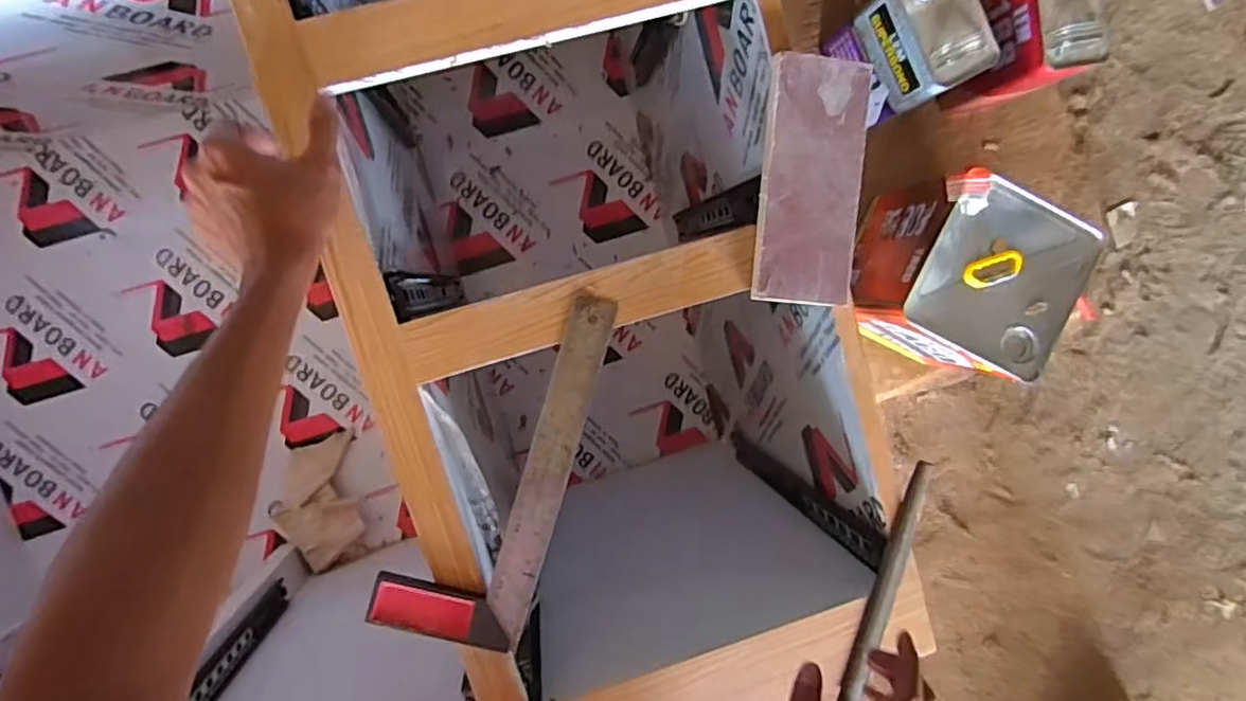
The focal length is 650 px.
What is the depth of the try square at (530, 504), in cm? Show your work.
Edge pixels: (576, 294), (470, 647)
True size ≈ 29.9 cm
Size in pixels = √((576 − 470)² + (647 − 294)²) = 369 px
Depth = focal length × true size ÷ size in pixels = 650 × 29.9 ÷ 369 = 52.7 cm
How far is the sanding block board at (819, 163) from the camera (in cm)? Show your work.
Edge pixels: (823, 55), (798, 304)
True size ≈ 20.3 cm
Size in pixels = √((823 − 798)² + (304 − 55)²) = 250 px
Depth = focal length × true size ÷ size in pixels = 650 × 20.3 ÷ 250 = 52.8 cm
